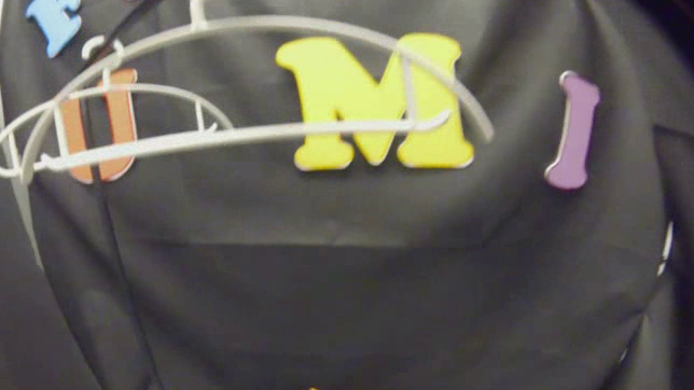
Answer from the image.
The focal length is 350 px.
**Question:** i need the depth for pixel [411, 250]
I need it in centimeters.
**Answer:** Roughly 62.7 centimeters.

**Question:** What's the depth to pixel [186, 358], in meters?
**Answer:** It's about 0.598 meters away.

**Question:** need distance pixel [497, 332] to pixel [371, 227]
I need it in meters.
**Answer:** About 0.414 meters apart.

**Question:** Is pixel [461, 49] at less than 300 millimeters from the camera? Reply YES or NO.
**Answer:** NO

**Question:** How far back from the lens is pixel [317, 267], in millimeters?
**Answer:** It's roughly 619 millimeters from the lens.

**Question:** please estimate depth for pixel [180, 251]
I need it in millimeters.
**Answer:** Close to 577 millimeters.

